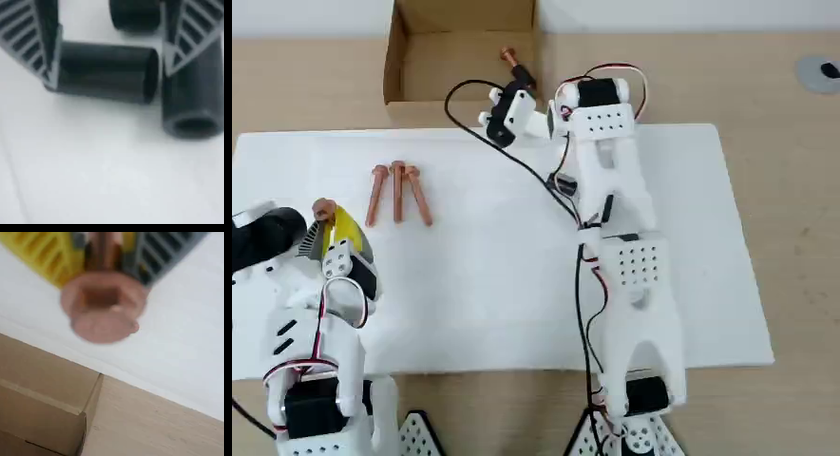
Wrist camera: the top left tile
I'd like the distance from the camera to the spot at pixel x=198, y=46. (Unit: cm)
7.8 centimetres

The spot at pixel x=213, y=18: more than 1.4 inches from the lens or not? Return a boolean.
True

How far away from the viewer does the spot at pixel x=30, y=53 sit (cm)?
8.9 centimetres

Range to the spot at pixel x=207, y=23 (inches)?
2.8 inches

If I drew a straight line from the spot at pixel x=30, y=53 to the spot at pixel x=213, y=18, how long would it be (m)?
0.070 metres

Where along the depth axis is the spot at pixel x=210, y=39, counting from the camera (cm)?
7.3 centimetres

